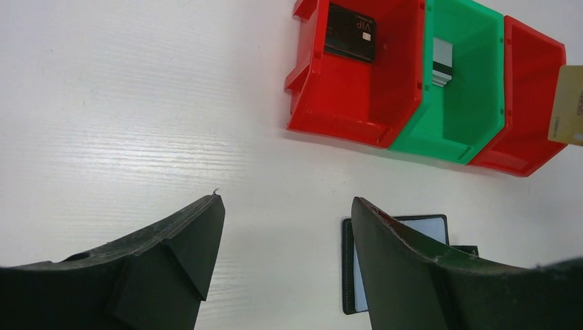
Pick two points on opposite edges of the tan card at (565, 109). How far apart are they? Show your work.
Actual span ≈ 8.3 cm
Endpoints: (565, 65), (565, 143)
Span in the image = 143 - 65 = 78 px
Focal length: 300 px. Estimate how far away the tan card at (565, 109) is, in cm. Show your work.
Distance = focal length × actual span / span in the image = 300 × 8.3 / 78 = 31.9 cm
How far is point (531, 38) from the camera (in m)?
0.380
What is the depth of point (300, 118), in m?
0.287
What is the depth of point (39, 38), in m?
0.249
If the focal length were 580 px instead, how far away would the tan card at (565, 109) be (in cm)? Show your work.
Distance = focal length × actual span / span in the image = 580 × 8.3 / 78 = 61.7 cm
